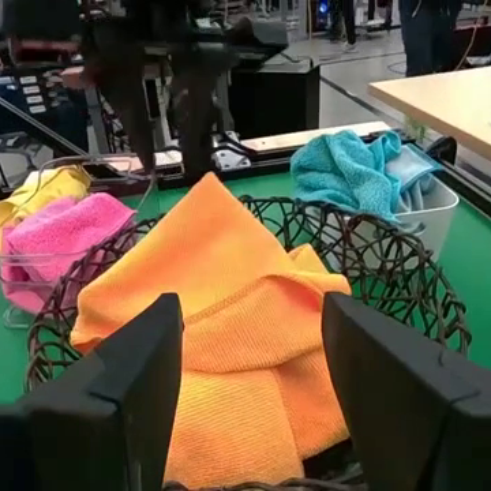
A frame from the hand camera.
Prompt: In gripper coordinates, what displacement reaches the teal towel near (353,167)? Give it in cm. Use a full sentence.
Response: Using the gripper's own axes, the move from the fingertips to the teal towel near (353,167) is 14.9 cm to the right, 3.8 cm down and 39.3 cm forward.

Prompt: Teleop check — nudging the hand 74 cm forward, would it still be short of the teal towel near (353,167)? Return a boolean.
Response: false

